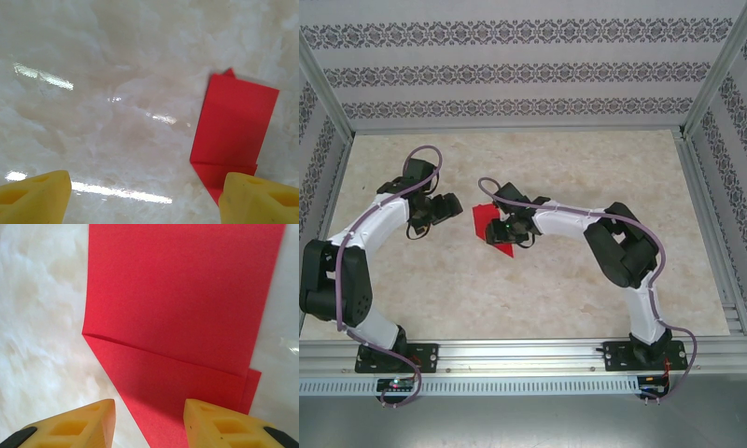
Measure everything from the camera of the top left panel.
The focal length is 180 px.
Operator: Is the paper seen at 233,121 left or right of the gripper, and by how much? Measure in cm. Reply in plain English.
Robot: Taken left-right from the claw, the paper seen at 233,121 is located 9.6 cm right.
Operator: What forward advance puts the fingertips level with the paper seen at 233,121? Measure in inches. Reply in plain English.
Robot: Looking down the gripper's axis, the fingertips are behind the paper seen at 233,121 by 4.4 in.
